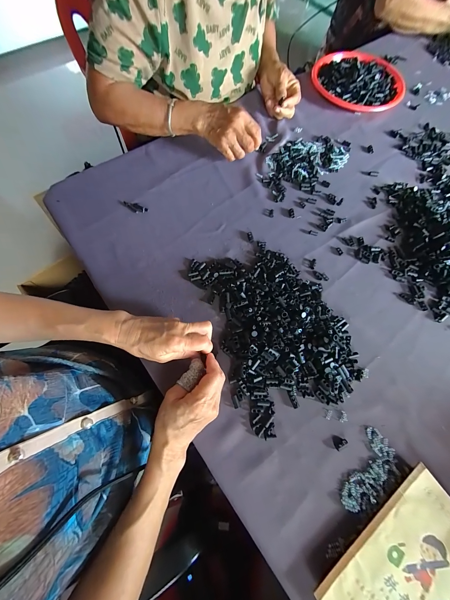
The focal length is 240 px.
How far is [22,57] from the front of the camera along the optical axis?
151.3 centimetres

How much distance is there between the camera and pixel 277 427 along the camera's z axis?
33.5 cm

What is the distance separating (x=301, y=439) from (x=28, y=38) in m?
3.01

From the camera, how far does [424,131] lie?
595 millimetres

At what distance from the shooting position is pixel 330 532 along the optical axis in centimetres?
29.9

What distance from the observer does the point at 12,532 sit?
16.0 centimetres

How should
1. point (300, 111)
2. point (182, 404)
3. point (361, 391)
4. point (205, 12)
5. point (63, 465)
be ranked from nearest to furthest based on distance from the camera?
point (63, 465) → point (182, 404) → point (361, 391) → point (205, 12) → point (300, 111)

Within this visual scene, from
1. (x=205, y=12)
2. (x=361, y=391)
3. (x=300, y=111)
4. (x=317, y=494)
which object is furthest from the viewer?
(x=300, y=111)

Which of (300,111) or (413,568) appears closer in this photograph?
(413,568)

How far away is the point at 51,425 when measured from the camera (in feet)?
0.73

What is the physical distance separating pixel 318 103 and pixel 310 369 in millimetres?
659

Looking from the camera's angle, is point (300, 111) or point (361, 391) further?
point (300, 111)

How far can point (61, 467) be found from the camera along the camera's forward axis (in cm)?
20.9

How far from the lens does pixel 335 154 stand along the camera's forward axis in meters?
0.54

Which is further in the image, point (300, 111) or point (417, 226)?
point (300, 111)

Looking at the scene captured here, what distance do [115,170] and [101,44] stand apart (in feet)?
0.64

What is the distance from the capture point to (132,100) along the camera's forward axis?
0.47 m

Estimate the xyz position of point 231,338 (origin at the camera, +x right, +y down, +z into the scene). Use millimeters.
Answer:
(10, 61, 370)

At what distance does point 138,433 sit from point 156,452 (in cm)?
8.0

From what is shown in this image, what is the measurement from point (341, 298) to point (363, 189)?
269 mm

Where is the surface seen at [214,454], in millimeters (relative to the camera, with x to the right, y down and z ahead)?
(-14, 215, 325)

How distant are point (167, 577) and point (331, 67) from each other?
1086 mm

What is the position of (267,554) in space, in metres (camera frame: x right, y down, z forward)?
(0.052, 0.314, 0.287)
